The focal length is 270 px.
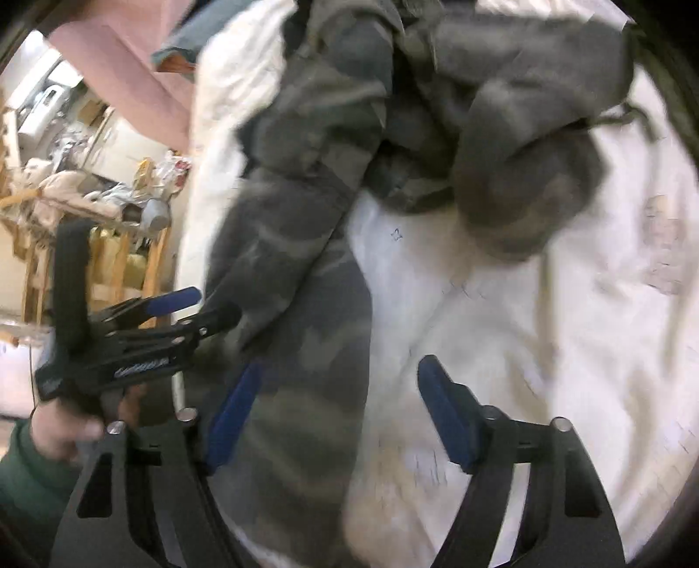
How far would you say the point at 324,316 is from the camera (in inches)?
7.81

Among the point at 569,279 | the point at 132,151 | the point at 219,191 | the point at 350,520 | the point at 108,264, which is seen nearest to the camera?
the point at 569,279

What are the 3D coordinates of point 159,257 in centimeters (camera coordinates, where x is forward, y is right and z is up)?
(124.5, -99.6, 17.9)

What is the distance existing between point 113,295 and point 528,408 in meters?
1.753

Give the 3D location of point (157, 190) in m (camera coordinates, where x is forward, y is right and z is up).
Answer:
(1.552, -1.344, 0.736)

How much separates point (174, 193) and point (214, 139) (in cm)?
167.5

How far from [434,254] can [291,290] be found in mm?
109

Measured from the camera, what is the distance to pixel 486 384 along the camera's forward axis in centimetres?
14.0

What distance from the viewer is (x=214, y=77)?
325 mm

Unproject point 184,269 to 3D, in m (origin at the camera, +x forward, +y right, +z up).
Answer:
(0.309, -0.201, 0.026)

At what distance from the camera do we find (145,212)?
146.4cm

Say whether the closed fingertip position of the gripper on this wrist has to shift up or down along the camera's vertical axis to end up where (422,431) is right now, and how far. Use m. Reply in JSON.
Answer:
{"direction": "down", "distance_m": 0.057}

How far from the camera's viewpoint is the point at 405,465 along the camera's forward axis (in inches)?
5.85

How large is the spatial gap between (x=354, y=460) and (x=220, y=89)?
0.548 metres

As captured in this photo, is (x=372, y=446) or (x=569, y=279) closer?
(x=569, y=279)

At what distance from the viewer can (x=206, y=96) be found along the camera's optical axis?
34.1 centimetres

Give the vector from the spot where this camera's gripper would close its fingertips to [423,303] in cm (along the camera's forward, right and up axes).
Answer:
(4.6, 5.6, 2.7)

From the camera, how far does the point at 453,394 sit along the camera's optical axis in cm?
8.5

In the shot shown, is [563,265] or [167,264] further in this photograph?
[167,264]

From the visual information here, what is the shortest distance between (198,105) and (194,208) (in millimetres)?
228

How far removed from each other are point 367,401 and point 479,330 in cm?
9.2

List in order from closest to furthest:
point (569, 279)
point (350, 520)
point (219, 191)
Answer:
point (569, 279), point (350, 520), point (219, 191)

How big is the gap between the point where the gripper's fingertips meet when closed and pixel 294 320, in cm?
8.7

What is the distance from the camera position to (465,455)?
64 millimetres

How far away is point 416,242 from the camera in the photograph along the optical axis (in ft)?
0.606

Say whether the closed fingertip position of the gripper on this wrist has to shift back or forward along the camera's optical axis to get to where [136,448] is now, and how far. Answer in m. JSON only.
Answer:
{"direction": "back", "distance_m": 0.076}
